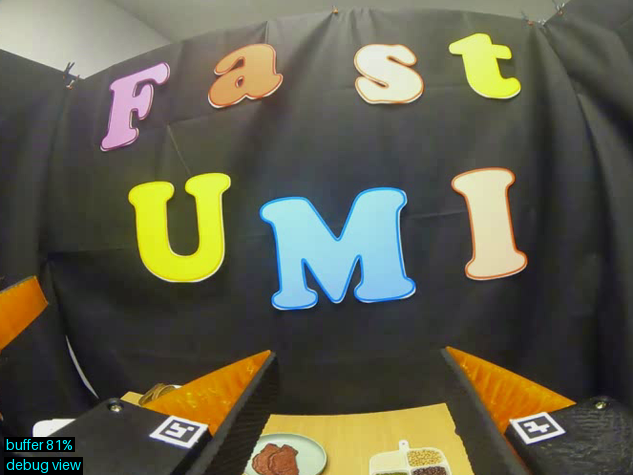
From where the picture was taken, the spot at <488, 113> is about 64.4 centimeters away.
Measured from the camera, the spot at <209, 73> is 74.9 centimeters away.
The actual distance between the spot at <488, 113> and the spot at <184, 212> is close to 83.7 centimeters.
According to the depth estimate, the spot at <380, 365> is 66.1 centimeters from the camera.
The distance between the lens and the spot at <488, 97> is 64.6 centimeters.
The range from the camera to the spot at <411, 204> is 66.4 centimeters.
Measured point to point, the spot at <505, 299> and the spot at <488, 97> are 60.1 centimeters apart.
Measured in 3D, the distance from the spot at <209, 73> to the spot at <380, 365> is 101.1 centimeters.
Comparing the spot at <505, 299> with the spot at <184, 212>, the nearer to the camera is the spot at <505, 299>.
